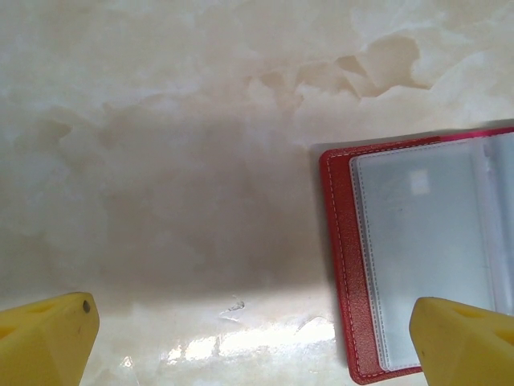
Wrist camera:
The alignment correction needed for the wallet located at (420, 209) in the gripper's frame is 78 millimetres right and 2 millimetres up.
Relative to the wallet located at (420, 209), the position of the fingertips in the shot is lower.
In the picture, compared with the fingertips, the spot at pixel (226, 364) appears lower.
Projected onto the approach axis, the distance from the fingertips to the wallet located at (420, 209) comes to 61 millimetres.
